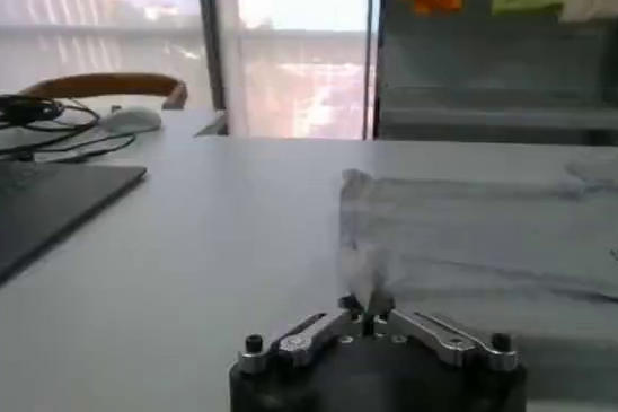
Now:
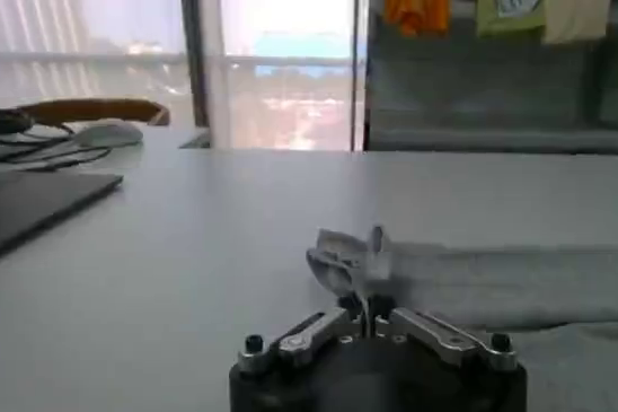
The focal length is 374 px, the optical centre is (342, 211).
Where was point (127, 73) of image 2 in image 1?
[147, 47]
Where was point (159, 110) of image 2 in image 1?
[177, 85]
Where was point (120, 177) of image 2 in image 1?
[144, 169]
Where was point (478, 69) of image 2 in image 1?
[495, 45]
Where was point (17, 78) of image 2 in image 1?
[42, 51]
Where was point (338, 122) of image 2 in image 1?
[352, 97]
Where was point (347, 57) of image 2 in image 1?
[362, 30]
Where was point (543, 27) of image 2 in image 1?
[560, 5]
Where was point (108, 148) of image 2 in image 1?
[133, 135]
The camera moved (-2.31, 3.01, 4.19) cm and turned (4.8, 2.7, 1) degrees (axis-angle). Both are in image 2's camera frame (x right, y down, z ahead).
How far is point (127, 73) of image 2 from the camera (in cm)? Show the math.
Match in image 1: (147, 47)
Lens distortion: small
Without the rotation = (147, 47) rotated by (-4.8, -2.7, -1) degrees = (128, 83)
Disparity in y = 83 − 73 = 10 px
Pixels from centre = 83 − 211 = -128 px
Depth = (focal length × move down − pixels from centre × move ahead) ÷ disparity = (374 × 3.01 − (-128) × 4.19) ÷ 10 = (1125.74 − (-536.32)) ÷ 10 = 1662.06 ÷ 10 = 166.2 cm
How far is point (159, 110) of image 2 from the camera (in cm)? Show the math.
Match in image 1: (177, 85)
Lens distortion: small
Without the rotation = (177, 85) rotated by (-4.8, -2.7, -1) degrees = (158, 120)
Disparity in y = 120 − 110 = 10 px
Pixels from centre = 120 − 211 = -91 px
Depth = (focal length × move down − pixels from centre × move ahead) ÷ disparity = (374 × 3.01 − (-91) × 4.19) ÷ 10 = (1125.74 − (-381.29)) ÷ 10 = 1507.03 ÷ 10 = 150.7 cm
